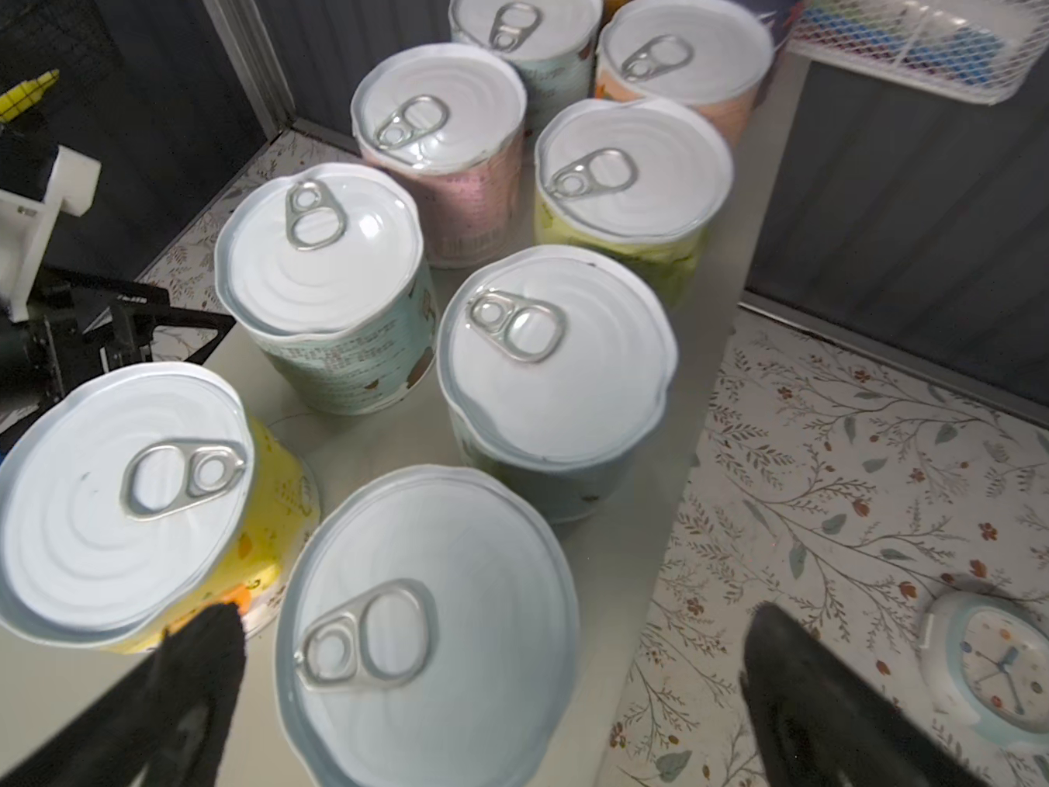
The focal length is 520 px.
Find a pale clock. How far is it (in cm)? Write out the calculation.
Pixel: (994, 664)
Endpoints: (961, 722), (1030, 619)
Size in pixels = sqrt((1030 - 961)^2 + (722 - 619)^2) = 124 px
Physical size: about 10.6 cm
Depth = focal length * physical size / size in pixels = 520 * 10.6 / 124 = 44.5 cm
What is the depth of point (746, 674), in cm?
9.9
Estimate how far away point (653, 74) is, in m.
0.228
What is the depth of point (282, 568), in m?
0.171
